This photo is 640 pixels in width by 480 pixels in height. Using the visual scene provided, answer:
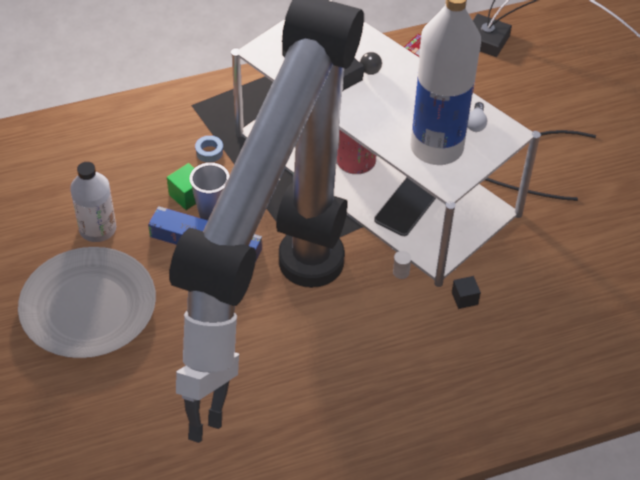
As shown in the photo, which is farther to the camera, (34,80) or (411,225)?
(34,80)

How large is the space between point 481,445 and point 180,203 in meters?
0.68

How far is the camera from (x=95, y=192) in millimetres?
2057

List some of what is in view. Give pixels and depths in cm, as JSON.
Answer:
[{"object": "bottle", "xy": [445, 85], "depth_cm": 185.1}, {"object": "block", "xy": [181, 187], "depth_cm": 215.8}]

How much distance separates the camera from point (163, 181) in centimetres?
223.2

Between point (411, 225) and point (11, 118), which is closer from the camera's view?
point (411, 225)

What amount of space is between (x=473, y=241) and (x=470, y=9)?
1.48 m

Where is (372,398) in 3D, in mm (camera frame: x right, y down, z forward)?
(83, 249, 1956)

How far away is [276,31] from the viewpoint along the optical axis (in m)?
2.18

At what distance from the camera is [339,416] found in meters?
1.93

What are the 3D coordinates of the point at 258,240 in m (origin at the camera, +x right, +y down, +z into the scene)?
(-0.104, 0.001, 2.105)

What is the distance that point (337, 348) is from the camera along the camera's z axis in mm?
2014

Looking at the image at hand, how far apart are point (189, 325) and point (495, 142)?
2.049ft

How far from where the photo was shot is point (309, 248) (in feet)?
6.69

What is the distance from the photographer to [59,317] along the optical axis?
2.04 m

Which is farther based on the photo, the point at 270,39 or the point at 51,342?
the point at 270,39

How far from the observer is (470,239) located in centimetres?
214.9

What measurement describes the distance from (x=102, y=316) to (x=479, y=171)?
658 millimetres
